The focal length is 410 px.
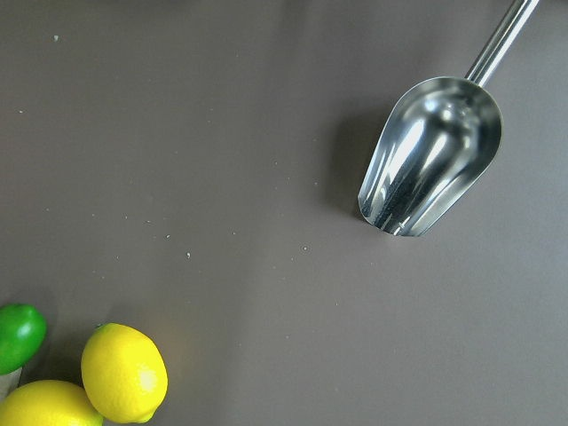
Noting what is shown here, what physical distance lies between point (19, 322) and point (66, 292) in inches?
1.85

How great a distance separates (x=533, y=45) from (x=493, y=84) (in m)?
0.055

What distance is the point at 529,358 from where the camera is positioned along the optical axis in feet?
1.265

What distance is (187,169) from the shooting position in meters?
0.401

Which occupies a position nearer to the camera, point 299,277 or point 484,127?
point 484,127

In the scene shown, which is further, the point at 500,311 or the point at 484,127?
the point at 500,311

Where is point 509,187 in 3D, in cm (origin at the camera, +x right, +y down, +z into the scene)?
(21.4, -2.3, 39.1)

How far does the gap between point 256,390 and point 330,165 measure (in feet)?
0.744

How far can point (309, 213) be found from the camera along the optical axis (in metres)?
0.396

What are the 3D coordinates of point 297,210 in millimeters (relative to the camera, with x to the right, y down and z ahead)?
(12, -1, 397)

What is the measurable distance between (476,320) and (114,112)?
403mm

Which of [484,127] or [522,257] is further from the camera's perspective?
[522,257]

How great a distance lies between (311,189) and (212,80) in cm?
14.5

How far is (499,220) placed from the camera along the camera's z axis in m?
0.391

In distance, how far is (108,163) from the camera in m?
0.404

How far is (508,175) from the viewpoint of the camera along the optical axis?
0.391 m

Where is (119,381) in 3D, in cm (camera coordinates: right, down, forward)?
(-13.8, 14.1, 34.1)

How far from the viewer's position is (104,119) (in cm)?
40.5

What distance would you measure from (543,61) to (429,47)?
0.110 metres

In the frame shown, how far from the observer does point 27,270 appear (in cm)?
40.3

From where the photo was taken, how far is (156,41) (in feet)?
1.333
